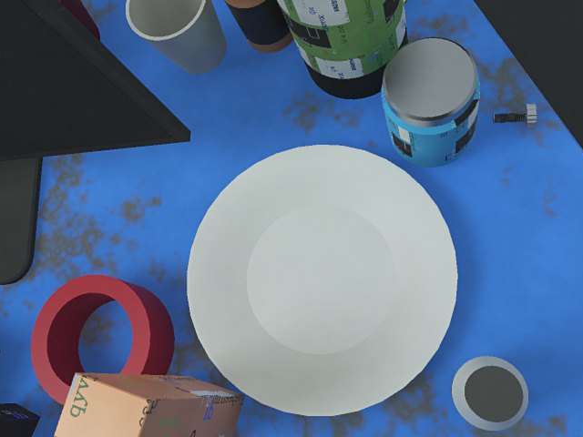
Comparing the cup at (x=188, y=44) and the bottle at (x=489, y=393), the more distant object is the cup.
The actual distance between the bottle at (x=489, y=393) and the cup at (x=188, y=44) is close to thirty-five centimetres.
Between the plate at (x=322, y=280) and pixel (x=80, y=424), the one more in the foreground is pixel (x=80, y=424).
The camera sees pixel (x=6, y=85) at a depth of thirty-seven centimetres.
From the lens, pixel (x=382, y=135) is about fifty-four centimetres away.
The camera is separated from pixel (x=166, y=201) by fifty-seven centimetres.
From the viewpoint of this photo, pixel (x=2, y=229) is fifty-nine centimetres away.
